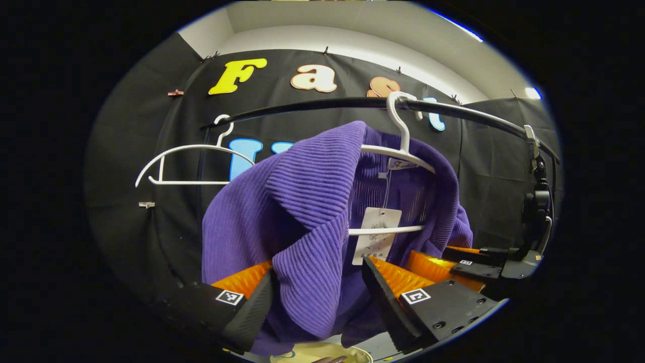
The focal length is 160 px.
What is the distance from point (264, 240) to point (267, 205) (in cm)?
3.6

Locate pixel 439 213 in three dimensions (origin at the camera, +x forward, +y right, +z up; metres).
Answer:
(0.173, 0.159, -0.043)

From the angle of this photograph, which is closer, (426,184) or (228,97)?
(426,184)

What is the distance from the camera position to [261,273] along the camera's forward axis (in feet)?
0.338

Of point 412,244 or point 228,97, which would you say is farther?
point 228,97

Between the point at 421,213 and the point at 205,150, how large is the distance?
1.783 ft

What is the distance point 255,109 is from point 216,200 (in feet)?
2.288

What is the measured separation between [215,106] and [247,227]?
0.855 m

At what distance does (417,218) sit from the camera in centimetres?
19.4

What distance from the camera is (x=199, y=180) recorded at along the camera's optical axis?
38.5 cm

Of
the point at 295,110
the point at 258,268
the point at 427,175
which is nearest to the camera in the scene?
the point at 258,268

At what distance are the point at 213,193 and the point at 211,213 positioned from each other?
2.097ft

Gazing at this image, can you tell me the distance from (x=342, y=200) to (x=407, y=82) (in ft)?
3.599

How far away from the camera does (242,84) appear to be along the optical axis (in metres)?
0.617

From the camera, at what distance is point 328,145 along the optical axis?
0.121 metres

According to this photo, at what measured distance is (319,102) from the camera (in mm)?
198

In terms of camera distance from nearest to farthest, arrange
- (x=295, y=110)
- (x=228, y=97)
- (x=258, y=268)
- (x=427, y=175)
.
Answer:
(x=258, y=268) → (x=427, y=175) → (x=295, y=110) → (x=228, y=97)

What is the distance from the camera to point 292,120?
0.655 m

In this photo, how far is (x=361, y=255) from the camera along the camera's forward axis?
196 millimetres

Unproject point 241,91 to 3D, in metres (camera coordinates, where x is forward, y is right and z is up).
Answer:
(0.619, -0.413, 0.548)

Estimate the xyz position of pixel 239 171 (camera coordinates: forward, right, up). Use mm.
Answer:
(658, -369, 71)

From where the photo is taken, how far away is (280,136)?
2.141 ft
